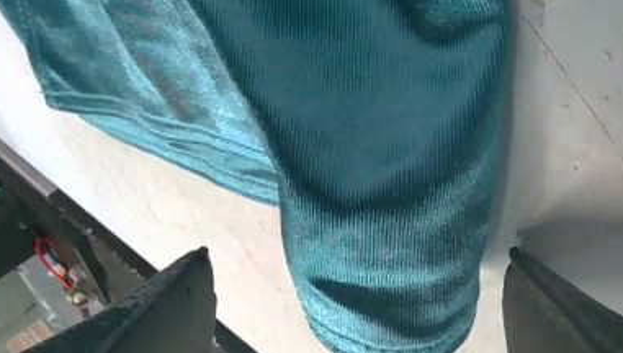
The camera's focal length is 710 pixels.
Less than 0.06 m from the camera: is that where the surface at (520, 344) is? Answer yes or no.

no

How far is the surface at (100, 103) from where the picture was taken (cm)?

~26.3 cm

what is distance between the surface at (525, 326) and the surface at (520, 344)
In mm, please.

~6 mm

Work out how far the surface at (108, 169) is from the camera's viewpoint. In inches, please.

~13.5 in

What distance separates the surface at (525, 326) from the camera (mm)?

~125 mm

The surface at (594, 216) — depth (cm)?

~12.2 cm

